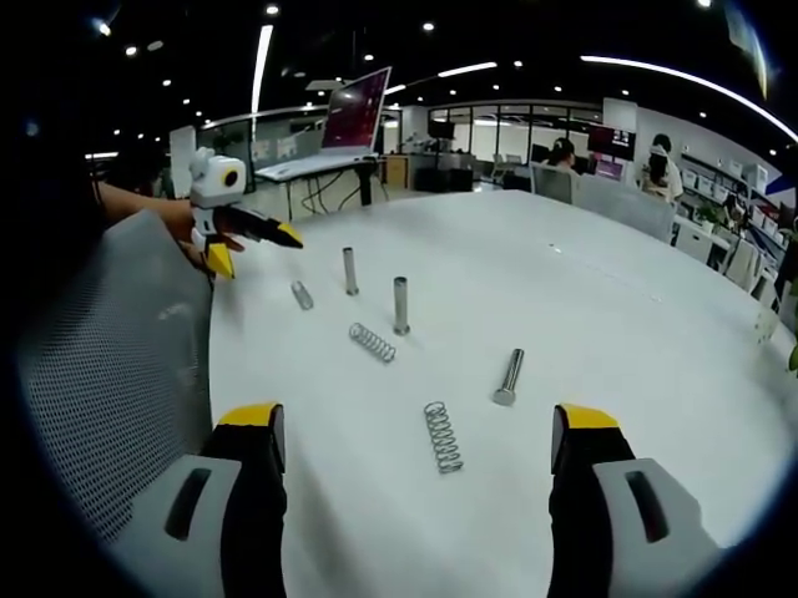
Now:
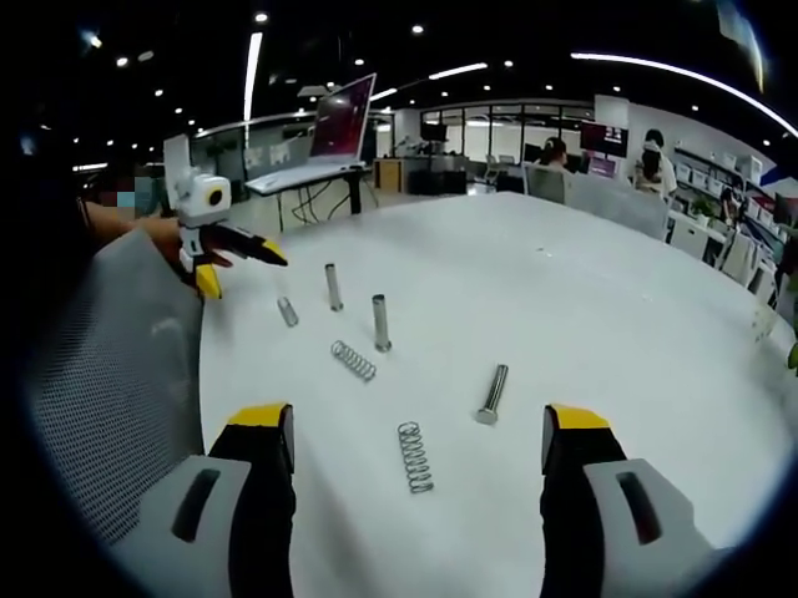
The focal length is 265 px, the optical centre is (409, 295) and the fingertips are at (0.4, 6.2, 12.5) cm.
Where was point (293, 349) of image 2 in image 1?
[308, 332]
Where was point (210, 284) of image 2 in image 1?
[222, 264]
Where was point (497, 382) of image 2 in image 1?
[513, 364]
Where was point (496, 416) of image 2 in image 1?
[514, 396]
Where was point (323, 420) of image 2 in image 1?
[342, 402]
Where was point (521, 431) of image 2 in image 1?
[537, 412]
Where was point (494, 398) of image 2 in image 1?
[511, 378]
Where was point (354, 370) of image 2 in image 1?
[373, 352]
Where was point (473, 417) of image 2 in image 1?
[490, 399]
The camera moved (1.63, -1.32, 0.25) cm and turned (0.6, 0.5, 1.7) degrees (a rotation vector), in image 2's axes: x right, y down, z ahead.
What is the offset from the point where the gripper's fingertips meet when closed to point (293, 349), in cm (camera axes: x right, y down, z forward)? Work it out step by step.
In image 1: (308, 332)
Lens distortion: too large to triangulate
Depth ~ 25.7 cm
Right of the camera ~ -12.2 cm
Down from the camera ~ 5.7 cm
Offset = (right, down, depth) - fingertips = (-12.2, 5.7, 25.7) - (0.4, 6.2, 12.5) = (-12.6, -0.5, 13.2) cm
If I closed now, would that point be between the fingertips? no
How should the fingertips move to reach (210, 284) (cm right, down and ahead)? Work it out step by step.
In image 1: (222, 264)
Lens distortion: too large to triangulate
Depth ~ 22.8 cm
Right of the camera ~ -21.6 cm
Down from the camera ~ -1.1 cm
Offset = (right, down, depth) - fingertips = (-21.6, -1.1, 22.8) - (0.4, 6.2, 12.5) = (-22.0, -7.3, 10.3) cm
If I closed now, would that point be between the fingertips? no
